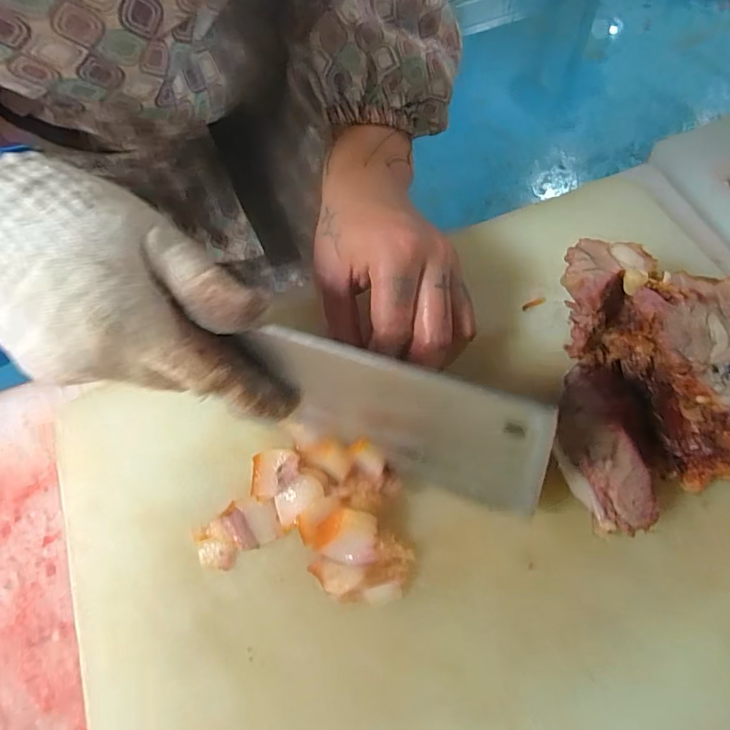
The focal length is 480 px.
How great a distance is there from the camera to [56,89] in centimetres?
21.5

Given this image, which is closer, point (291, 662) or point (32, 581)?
point (291, 662)

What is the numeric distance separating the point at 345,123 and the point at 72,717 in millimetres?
367

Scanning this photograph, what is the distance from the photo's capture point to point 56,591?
325 millimetres

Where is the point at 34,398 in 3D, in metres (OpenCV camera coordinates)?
(-0.224, 0.019, 0.371)

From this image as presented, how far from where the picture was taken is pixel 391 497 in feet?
0.924

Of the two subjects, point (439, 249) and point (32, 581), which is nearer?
point (439, 249)

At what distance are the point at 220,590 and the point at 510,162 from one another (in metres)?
1.652

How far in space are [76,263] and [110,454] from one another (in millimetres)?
152

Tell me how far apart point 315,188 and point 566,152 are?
1.448 m

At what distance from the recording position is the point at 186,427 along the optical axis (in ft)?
1.056

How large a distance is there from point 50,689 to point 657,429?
364 mm

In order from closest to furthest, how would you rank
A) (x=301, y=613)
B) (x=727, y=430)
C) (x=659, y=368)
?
(x=727, y=430) < (x=659, y=368) < (x=301, y=613)

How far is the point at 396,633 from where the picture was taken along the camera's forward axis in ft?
0.872

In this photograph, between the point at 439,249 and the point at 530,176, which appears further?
the point at 530,176

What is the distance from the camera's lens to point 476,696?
0.834 ft

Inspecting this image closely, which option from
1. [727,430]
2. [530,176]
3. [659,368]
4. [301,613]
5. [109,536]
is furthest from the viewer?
[530,176]

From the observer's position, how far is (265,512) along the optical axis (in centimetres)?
29.6

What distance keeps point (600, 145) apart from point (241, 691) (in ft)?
6.002

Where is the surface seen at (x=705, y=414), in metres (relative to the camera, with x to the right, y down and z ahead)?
(0.179, 0.025, 0.233)

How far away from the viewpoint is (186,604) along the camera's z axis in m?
0.287

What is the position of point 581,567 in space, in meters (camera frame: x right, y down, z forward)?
(0.120, 0.108, 0.261)

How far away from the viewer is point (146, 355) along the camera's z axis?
0.755 feet
